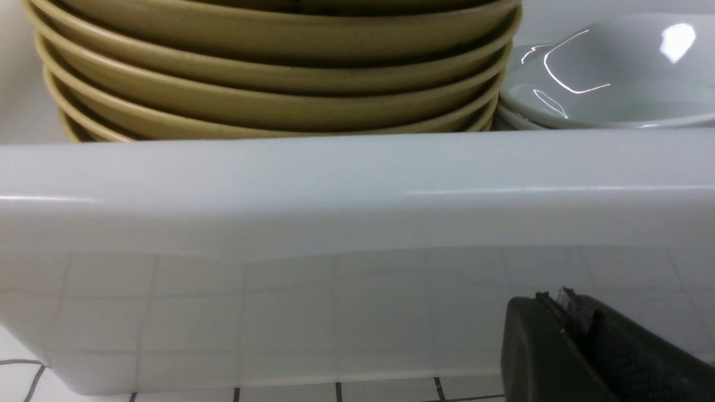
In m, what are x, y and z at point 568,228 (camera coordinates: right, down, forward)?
(0.054, 0.005, 0.131)

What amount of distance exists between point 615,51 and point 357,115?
0.19 metres

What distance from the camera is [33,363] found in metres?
0.24

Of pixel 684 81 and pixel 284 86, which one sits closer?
pixel 284 86

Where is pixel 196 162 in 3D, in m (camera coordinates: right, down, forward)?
(-0.042, -0.012, 0.131)

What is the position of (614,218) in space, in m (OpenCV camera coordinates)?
(0.065, 0.003, 0.129)

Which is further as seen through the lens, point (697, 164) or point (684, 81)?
point (684, 81)

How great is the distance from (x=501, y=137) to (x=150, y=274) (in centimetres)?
11.5

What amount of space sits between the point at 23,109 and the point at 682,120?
1.038ft

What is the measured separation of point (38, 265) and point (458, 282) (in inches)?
5.23

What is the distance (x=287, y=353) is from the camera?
206mm

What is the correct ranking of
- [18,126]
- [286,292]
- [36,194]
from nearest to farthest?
[36,194]
[286,292]
[18,126]

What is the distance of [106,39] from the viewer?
5.82 inches

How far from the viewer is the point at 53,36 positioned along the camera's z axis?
0.16 metres

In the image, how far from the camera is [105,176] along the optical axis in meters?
0.13

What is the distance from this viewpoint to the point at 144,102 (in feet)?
0.53

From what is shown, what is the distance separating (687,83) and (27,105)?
0.33 metres

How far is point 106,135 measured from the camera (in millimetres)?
168

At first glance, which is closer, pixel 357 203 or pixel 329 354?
pixel 357 203

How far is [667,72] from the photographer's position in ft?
0.88

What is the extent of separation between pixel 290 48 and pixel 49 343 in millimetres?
146

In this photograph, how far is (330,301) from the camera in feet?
0.58

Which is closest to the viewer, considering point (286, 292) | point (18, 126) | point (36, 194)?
point (36, 194)
